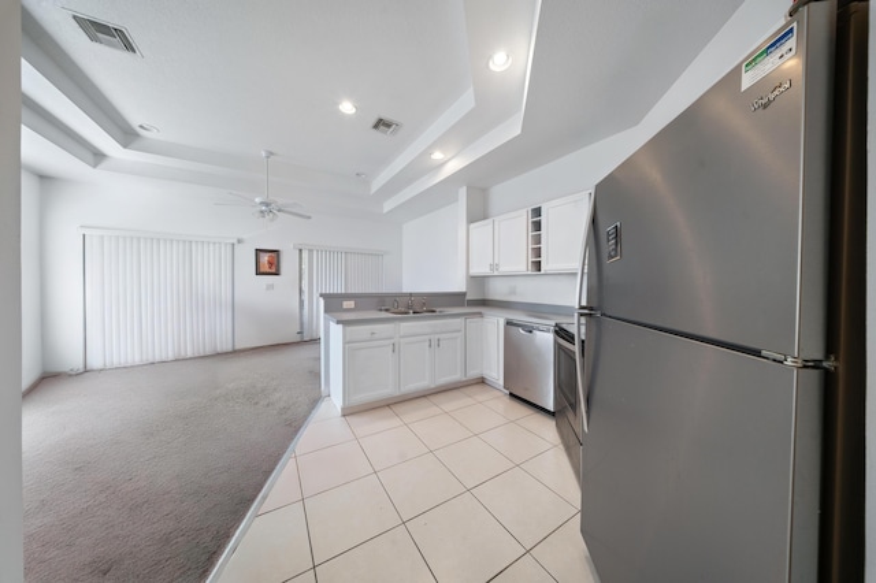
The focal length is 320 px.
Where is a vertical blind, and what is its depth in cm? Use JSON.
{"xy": [156, 299], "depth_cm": 446.2}
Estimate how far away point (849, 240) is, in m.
0.917
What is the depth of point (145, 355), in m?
4.390
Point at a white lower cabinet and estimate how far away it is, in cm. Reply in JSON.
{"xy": [393, 359], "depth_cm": 309.0}
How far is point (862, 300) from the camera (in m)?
0.910
